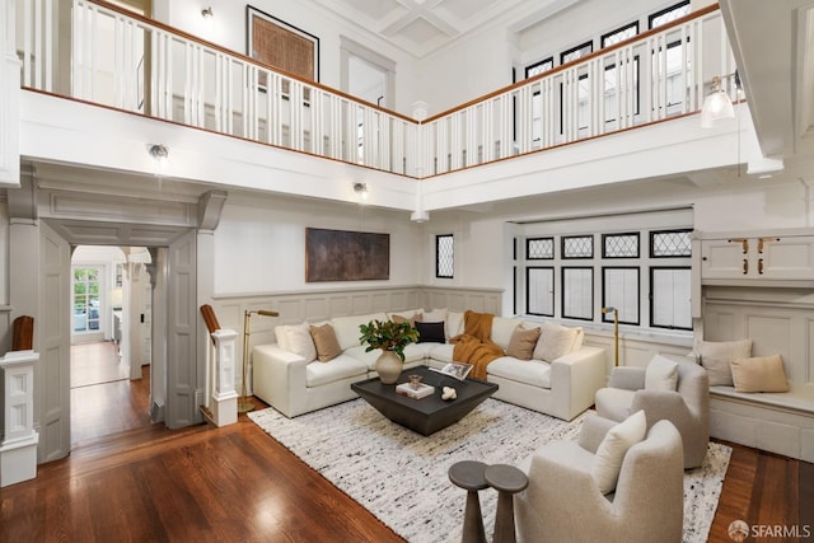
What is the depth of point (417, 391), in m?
3.549
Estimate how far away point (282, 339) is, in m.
4.547
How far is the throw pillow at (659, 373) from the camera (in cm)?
298.0
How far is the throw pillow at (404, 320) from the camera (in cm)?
562.3
